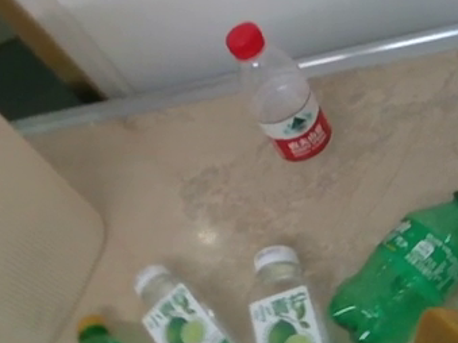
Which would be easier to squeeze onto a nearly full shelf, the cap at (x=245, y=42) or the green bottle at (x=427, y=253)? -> the cap
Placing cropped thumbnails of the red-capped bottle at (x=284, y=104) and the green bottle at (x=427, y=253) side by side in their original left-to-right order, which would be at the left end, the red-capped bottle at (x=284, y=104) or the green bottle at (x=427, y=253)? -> the red-capped bottle
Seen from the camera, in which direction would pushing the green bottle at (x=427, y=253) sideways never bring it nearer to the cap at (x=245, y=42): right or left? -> right
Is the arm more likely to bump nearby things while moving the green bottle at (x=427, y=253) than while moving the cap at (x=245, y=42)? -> yes
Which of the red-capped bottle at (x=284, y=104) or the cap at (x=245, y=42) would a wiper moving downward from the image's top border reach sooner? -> the cap
